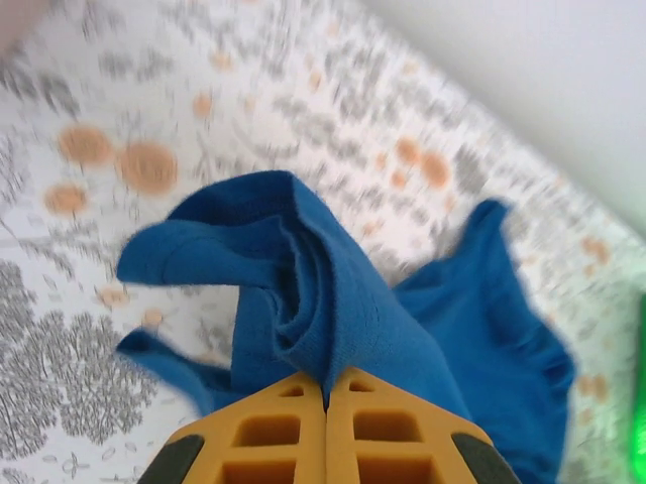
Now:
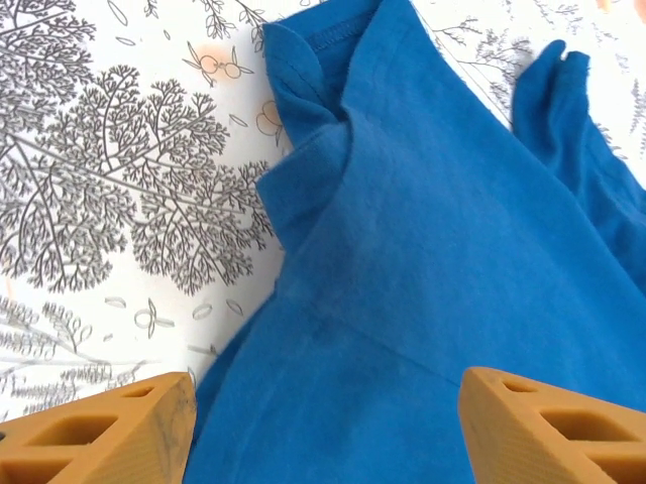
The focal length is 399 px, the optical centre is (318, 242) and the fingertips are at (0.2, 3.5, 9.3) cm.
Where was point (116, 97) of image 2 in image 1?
[49, 331]
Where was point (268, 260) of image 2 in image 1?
[153, 412]
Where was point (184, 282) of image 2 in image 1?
[95, 437]
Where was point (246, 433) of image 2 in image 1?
out of view
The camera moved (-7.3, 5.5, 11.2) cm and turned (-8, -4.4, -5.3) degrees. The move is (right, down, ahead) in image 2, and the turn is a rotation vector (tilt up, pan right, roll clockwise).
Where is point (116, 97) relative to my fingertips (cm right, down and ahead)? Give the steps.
Match in image 1: (49, 331)
Lens distortion: small
With the camera's turn undone = (49, 331) rotated by (8, 4.4, 5.3) degrees = (91, 249)
Parallax in y = 249 - 97 = 152 px
Pixels from centre = 249 - 242 = 7 px
Depth = (focal length * move down - pixels from centre * move ahead) / parallax = (399 * 5.5 - 7 * 11.2) / 152 = (2194.5 - 78.4) / 152 = 2116.1 / 152 = 13.9 cm
Right of the camera = (x - centre x) * depth / focal length = (116 - 318) * 13.9 / 399 = -7.0 cm
Down from the camera = (y - centre y) * depth / focal length = (97 - 242) * 13.9 / 399 = -5.1 cm
Offset = (right, down, depth) - fingertips = (-7.0, -5.1, 13.9) - (0.2, 3.5, 9.3) = (-7.2, -8.6, 4.6) cm
Is that point where the fingertips would close? no
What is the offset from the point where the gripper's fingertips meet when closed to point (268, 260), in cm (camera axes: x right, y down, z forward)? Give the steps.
Match in image 1: (153, 412)
Lens distortion: small
With the camera's turn undone = (153, 412) rotated by (8, 4.4, 5.3) degrees = (183, 333)
Parallax in x = 183 - 268 = -85 px
Pixels from centre = 183 - 318 = -135 px
Depth = (focal length * move right - pixels from centre * move ahead) / parallax = (399 * (-7.3) - (-135) * 11.2) / (-85) = (-2912.7 - (-1512)) / (-85) = -1400.7 / (-85) = 16.5 cm
Right of the camera = (x - centre x) * depth / focal length = (268 - 318) * 16.5 / 399 = -2.1 cm
Down from the camera = (y - centre y) * depth / focal length = (260 - 242) * 16.5 / 399 = 0.7 cm
Offset = (right, down, depth) - fingertips = (-2.1, 0.7, 16.5) - (0.2, 3.5, 9.3) = (-2.3, -2.8, 7.2) cm
Is that point where the fingertips would close? no
